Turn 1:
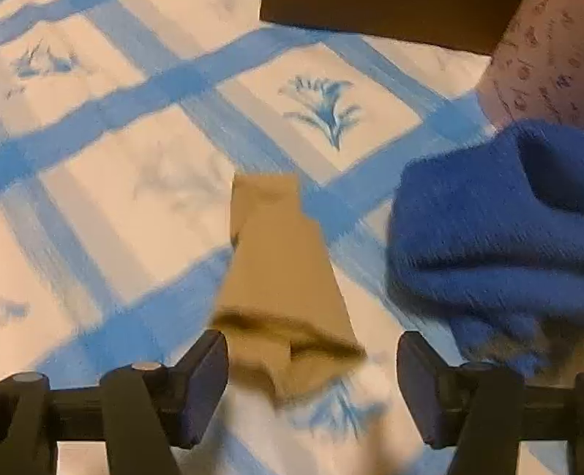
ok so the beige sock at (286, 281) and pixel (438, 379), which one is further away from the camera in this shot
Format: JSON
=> {"estimate": "beige sock at (286, 281)"}
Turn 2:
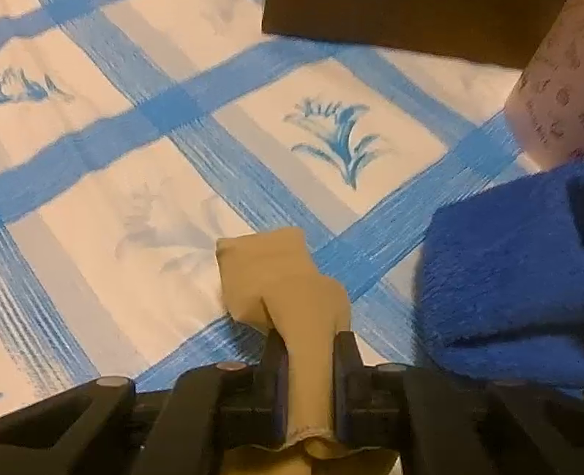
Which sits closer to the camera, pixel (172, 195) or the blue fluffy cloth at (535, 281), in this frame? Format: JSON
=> {"estimate": "blue fluffy cloth at (535, 281)"}
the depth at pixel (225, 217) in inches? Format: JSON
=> {"estimate_in": 8.9}
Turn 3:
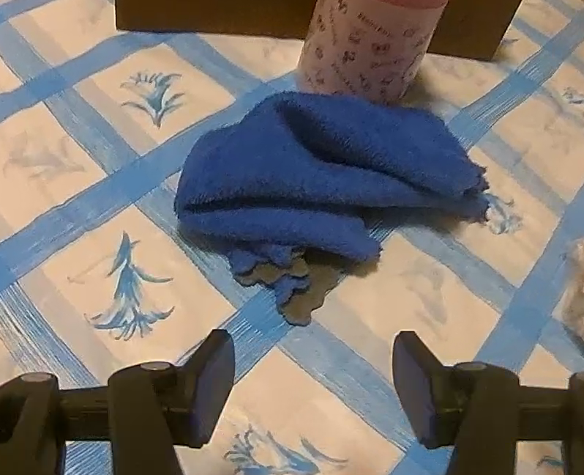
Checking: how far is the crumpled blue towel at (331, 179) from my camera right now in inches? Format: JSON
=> {"estimate_in": 12.0}
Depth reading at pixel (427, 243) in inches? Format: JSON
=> {"estimate_in": 13.3}
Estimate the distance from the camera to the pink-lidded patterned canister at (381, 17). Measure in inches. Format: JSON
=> {"estimate_in": 12.5}
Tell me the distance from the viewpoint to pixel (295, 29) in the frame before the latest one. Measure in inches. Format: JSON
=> {"estimate_in": 11.7}
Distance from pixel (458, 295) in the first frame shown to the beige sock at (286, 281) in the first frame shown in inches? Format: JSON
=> {"estimate_in": 2.9}
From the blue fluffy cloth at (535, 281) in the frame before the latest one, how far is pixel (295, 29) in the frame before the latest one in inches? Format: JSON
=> {"estimate_in": 7.8}
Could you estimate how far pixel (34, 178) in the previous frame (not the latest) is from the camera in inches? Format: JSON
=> {"estimate_in": 8.7}
